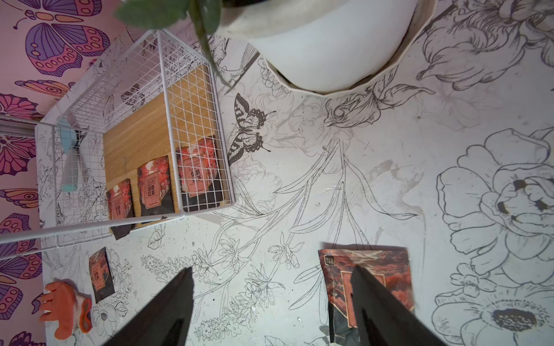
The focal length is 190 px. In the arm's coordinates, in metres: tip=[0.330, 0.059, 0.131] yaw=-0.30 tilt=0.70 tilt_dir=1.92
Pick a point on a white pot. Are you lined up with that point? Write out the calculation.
White pot: at (327, 42)
Where the gripper would land if it went straight down: (325, 230)
Error right in the picture ≈ 0.023 m
Error up in the picture ≈ 0.121 m
Picture right, in the arm's axes = (cos(yaw), sin(yaw)) = (cos(-0.30), sin(-0.30)) = (0.955, -0.296)
Picture up, in the arm's axes = (-sin(yaw), cos(yaw)) = (0.296, 0.955)
Move = error right * picture right + error up * picture up = 0.023 * (0.955, -0.296) + 0.121 * (0.296, 0.955) = (0.058, 0.109) m
New position = tip + move = (0.330, 0.059) + (0.058, 0.109) = (0.388, 0.168) m
Length of the move = sqrt(0.058^2 + 0.109^2) = 0.123 m
Lined up (within 0.02 m)? 0.123 >= 0.02, so no
